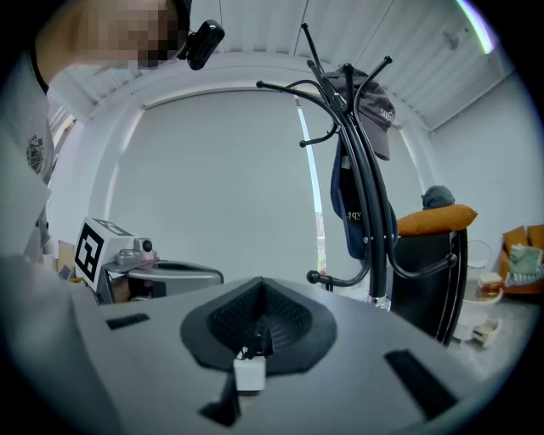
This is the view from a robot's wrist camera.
Question: If I'm looking through this camera, how far away is the spot at pixel 257,177? No need to be exact.
Answer: Around 836 mm.

Question: Where along the depth axis is the spot at pixel 328,236, counting from the camera? No need to be exact.
Answer: Around 821 mm.

Question: How far from the spot at pixel 328,236 is the spot at pixel 257,177? No need to be exact.
Answer: Around 624 mm.

Question: what depth is the spot at pixel 276,257 at
No need to be exact.
Answer: Around 770 mm.

